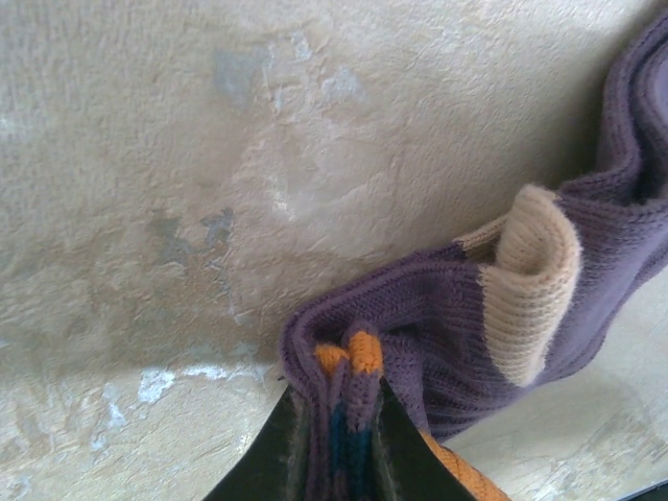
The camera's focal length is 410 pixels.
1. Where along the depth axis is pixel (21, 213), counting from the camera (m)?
0.064 metres
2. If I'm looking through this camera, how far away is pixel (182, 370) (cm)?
9.2 centimetres
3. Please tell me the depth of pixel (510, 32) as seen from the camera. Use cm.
8.0 centimetres
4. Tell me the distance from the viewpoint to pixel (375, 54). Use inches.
2.9 inches
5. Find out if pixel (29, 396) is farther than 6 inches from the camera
no
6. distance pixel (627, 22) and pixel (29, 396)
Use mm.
150 millimetres
